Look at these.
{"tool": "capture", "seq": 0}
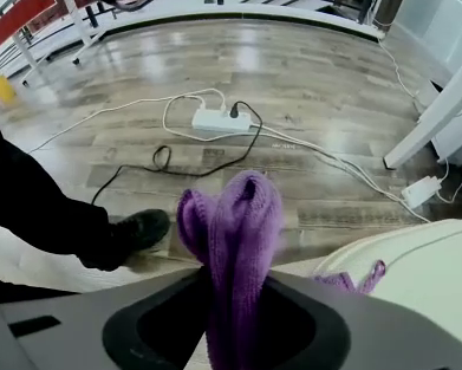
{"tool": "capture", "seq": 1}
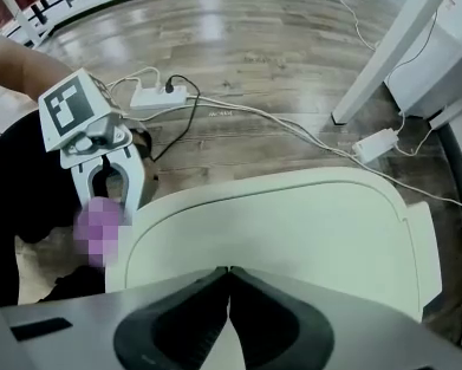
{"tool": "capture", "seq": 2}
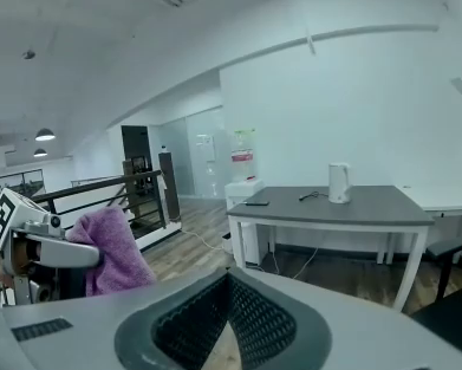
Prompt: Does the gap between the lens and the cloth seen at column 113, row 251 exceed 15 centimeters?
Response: yes

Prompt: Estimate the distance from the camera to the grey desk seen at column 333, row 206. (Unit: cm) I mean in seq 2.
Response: 103 centimeters

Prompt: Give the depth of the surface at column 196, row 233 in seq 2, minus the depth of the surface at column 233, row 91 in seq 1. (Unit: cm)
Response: 206 centimeters

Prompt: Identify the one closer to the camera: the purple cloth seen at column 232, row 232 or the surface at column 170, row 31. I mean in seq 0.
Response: the purple cloth seen at column 232, row 232

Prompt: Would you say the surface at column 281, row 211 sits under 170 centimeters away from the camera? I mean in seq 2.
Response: yes

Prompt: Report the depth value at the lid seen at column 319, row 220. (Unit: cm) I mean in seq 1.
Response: 14 centimeters

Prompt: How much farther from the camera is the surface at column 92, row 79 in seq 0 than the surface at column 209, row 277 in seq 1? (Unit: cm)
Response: 85 centimeters

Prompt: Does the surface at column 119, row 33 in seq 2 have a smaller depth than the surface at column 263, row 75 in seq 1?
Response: no

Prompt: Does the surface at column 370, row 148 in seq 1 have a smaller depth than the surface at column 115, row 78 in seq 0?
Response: yes

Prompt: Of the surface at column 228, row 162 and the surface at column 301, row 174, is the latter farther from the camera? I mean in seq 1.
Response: no

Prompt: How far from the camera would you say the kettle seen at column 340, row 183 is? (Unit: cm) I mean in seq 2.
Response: 104 centimeters

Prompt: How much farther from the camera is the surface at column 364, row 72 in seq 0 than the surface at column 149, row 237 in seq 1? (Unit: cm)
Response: 79 centimeters

